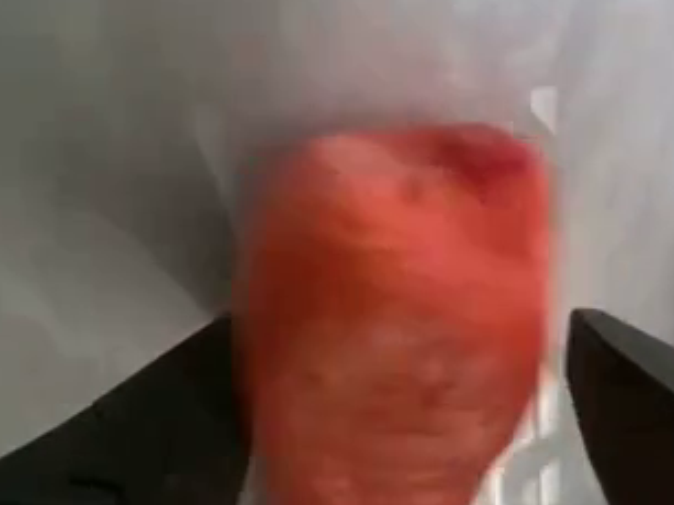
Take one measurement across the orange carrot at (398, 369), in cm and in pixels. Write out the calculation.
Actual span ≈ 3.8 cm
Opposite edges: (236, 369), (540, 369)
Span in pixels = 540 − 236 = 304 px
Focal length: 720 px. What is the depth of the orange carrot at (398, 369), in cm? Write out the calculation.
Distance = focal length × actual span / span in pixels = 720 × 3.8 / 304 = 9.0 cm
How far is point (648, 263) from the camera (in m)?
0.12
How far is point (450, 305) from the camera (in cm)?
8.3
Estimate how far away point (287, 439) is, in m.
0.09
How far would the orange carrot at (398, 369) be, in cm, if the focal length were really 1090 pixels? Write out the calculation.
Distance = focal length × actual span / span in pixels = 1090 × 3.8 / 304 = 13.6 cm
